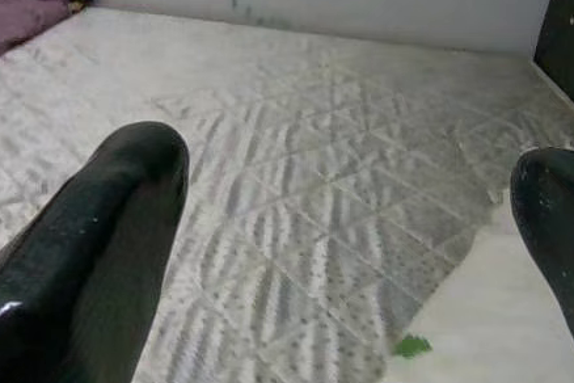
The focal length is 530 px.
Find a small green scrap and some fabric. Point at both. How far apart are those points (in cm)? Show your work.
Small green scrap: at (410, 346), depth ≈ 43.7 cm
Fabric: at (351, 161), depth ≈ 89.3 cm
Offset in the image plane ≈ 12.5 cm
Depth offset = 89.3 - 43.7 = 45.6 cm
Distance = sqrt(offset in the image plane^2 + depth offset^2) = sqrt(12.5^2 + 45.6^2) = 47.3 cm
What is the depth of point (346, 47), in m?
1.390
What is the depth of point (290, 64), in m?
1.244
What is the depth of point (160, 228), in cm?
9.0
